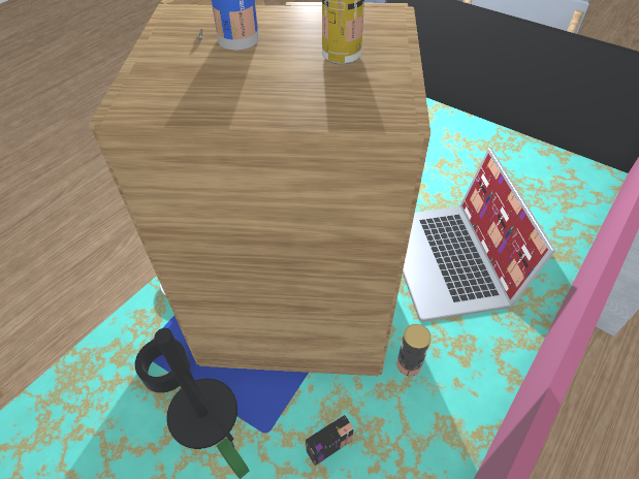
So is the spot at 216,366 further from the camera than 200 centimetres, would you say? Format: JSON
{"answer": false}
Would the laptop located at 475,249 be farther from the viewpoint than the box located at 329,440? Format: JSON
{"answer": true}
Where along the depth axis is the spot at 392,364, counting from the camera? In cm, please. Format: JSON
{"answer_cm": 106.1}
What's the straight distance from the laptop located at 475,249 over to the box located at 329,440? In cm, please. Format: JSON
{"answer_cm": 62.0}
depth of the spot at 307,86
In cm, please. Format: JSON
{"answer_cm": 62.4}
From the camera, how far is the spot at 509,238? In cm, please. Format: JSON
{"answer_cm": 113.3}
